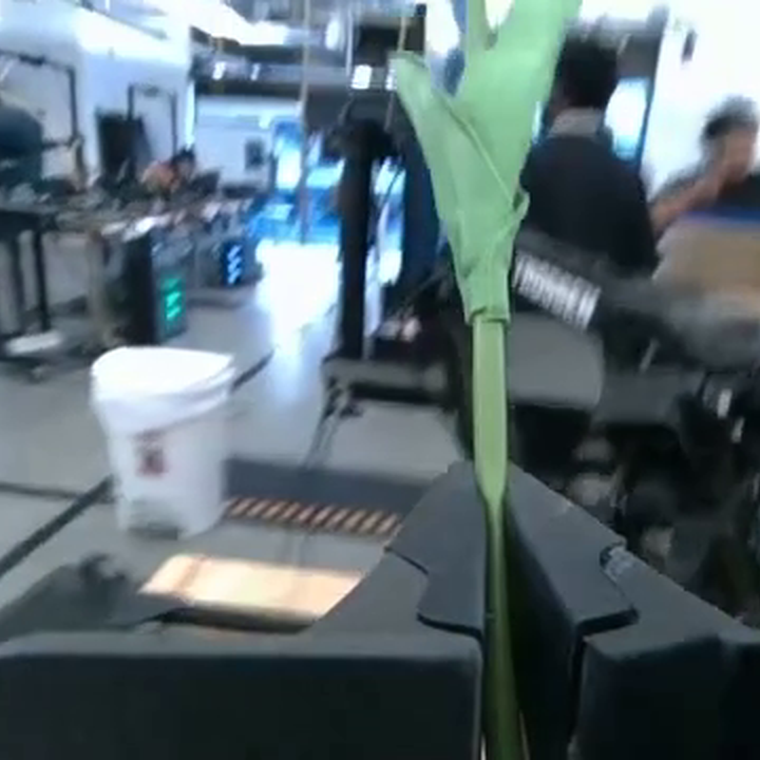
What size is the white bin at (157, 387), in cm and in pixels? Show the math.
True span ≈ 67.9 cm
Edges: (153, 529), (163, 350)
Span in the image = √((163 − 153)² + (529 − 350)²) = 179 px
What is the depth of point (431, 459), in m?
3.34
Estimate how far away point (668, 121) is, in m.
4.85
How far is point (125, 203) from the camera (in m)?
5.01
